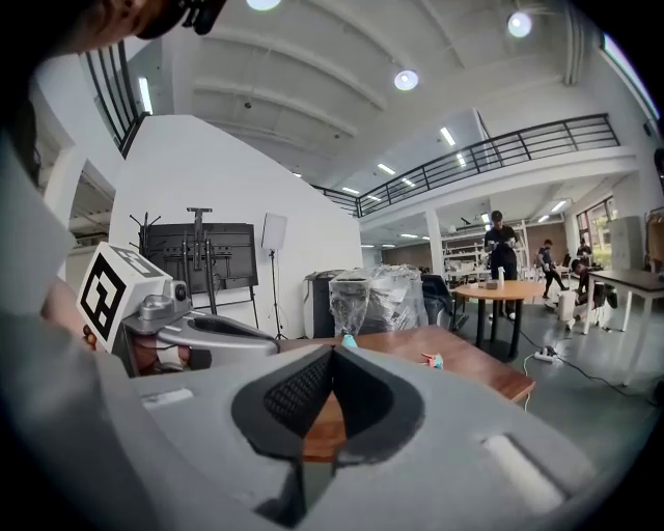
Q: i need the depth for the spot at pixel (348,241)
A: 2.79 metres
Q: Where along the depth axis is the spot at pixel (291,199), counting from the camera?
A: 2.06 metres
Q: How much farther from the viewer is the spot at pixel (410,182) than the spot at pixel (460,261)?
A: 0.77 metres
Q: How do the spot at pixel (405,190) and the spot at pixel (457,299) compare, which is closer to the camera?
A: the spot at pixel (457,299)
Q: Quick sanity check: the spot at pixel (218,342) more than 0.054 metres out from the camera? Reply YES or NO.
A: YES
